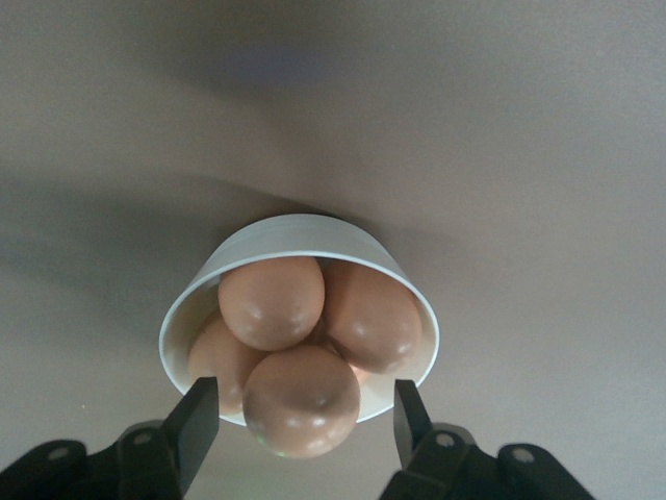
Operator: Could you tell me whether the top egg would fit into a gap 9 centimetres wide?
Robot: yes
